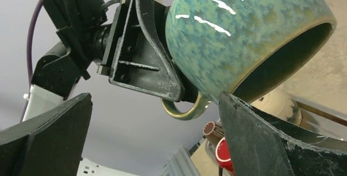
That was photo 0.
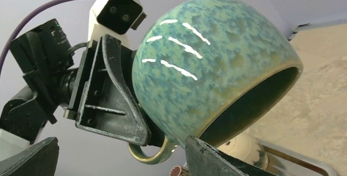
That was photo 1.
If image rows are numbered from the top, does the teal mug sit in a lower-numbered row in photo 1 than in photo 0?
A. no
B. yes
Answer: A
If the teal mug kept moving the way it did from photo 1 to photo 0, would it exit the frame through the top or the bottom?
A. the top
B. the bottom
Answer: A
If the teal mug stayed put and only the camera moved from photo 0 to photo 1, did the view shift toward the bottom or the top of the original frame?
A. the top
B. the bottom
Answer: A
